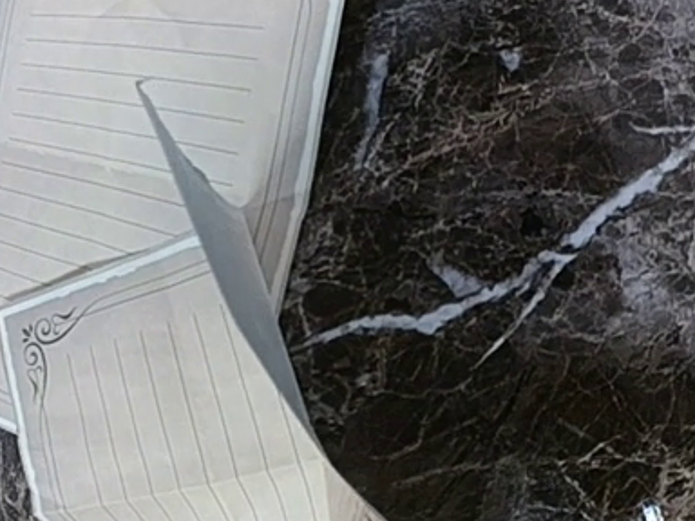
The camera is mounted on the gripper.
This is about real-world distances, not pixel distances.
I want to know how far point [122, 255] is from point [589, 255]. They're about 0.173 m apart.
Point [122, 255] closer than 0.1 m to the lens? No
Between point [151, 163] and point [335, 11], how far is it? 0.093 m or so.
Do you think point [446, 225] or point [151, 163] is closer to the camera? It looks like point [446, 225] is nearer.
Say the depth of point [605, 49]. Depth: 0.185 m.
